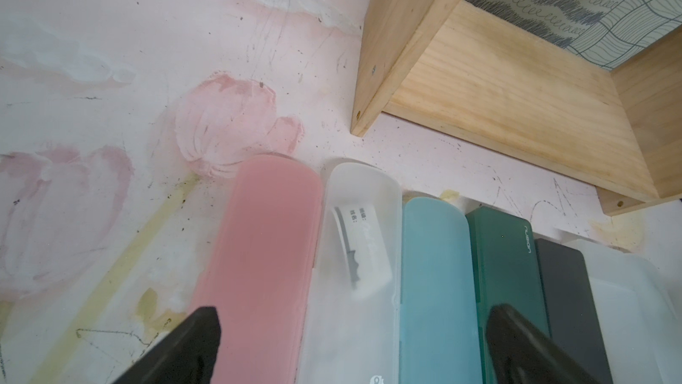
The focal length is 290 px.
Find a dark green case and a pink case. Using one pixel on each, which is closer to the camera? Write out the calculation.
Dark green case: pixel (504, 256), depth ≈ 28.7 cm
Pink case: pixel (255, 280), depth ≈ 20.6 cm
Comparison: 20.6 < 28.7
Closer to the camera: pink case
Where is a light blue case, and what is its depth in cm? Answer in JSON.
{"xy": [439, 367], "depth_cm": 22.9}
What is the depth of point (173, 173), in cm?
23.5
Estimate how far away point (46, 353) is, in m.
0.170
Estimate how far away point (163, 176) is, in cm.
23.2
